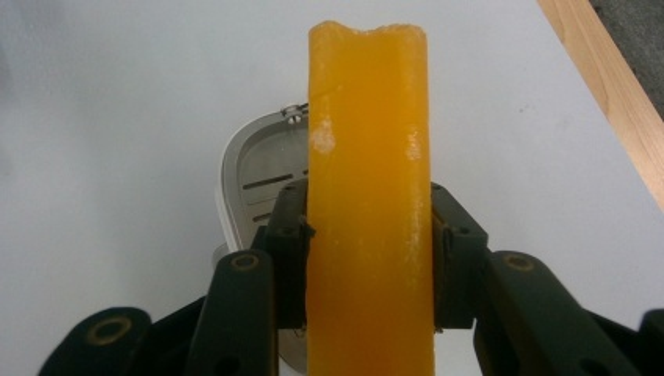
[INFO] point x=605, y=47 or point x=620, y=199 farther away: Point x=605, y=47
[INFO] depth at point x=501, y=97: 230 mm
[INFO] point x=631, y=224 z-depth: 218 mm
